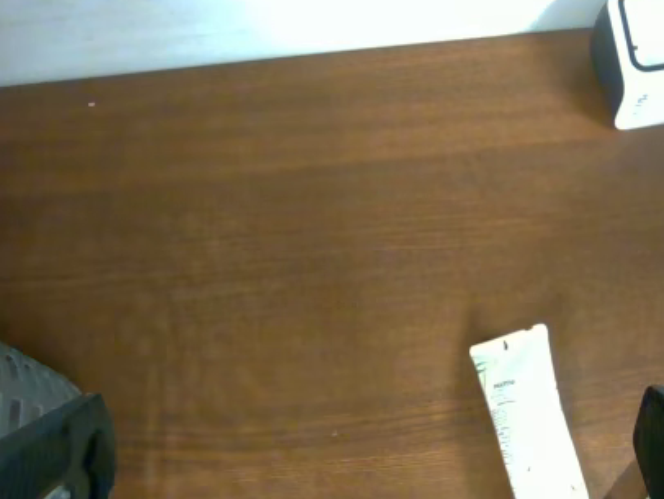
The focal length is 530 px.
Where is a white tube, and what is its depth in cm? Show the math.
Location: (512, 359)
Endpoints: (499, 441), (566, 424)
Span in pixels = √((566 - 499)² + (441 - 424)²) = 69 px
Real span ≈ 5.5 cm
Distance = focal length · real span / span in pixels = 530 · 5.5 / 69 = 42.2 cm
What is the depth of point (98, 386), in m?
0.472
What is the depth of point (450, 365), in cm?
46.6
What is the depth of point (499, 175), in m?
0.541
